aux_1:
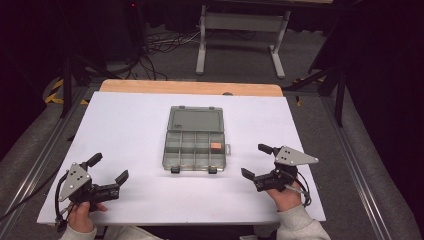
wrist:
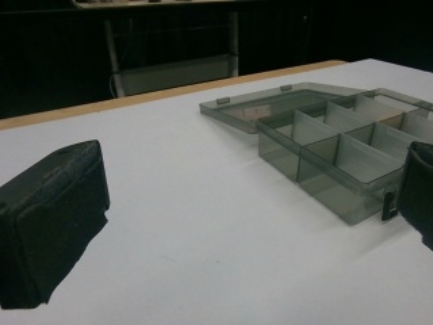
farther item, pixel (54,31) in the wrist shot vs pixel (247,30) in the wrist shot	Pixel (247,30) in the wrist shot.
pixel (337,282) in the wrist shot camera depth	17.7 cm.
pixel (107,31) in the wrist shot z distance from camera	141.9 cm.
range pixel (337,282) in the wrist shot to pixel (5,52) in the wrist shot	144.8 cm.
